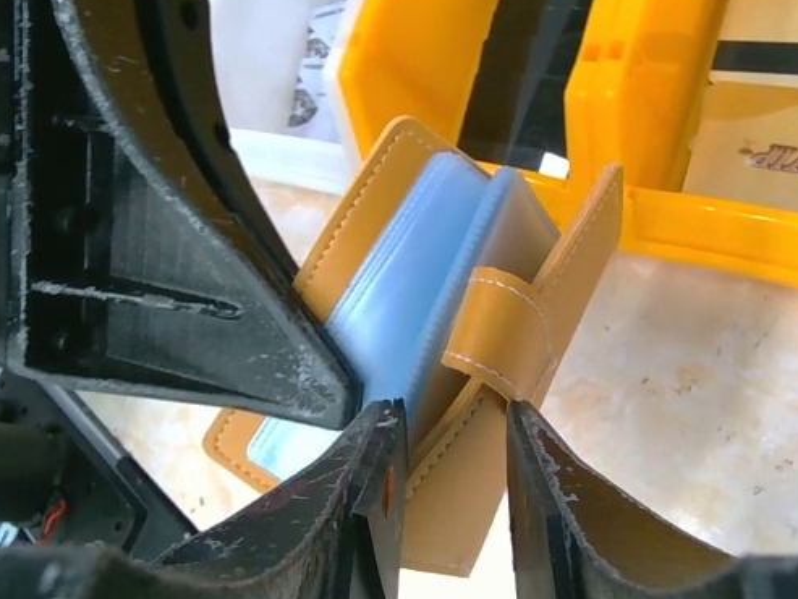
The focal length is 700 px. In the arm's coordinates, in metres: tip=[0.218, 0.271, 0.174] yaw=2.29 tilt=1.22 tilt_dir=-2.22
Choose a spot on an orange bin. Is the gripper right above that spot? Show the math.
Orange bin: at (789, 242)
Spot straight below the gripper: (467, 419)
Offset right in the picture ≈ 0.065 m
Offset up in the picture ≈ 0.071 m
Picture right, in the arm's axes = (cos(yaw), sin(yaw)) = (cos(2.29), sin(2.29)) = (-0.659, 0.752)
Picture up, in the arm's axes = (-sin(yaw), cos(yaw)) = (-0.752, -0.659)
Move = offset right · picture right + offset up · picture up = 0.065 · (-0.659, 0.752) + 0.071 · (-0.752, -0.659) = (-0.096, 0.002) m
New position = tip + move = (0.218, 0.271) + (-0.096, 0.002) = (0.122, 0.273) m
Length of the move = √((-0.096)² + 0.002²) = 0.096 m
Lined up (within 0.02 m)? 0.096 ≥ 0.02, so no
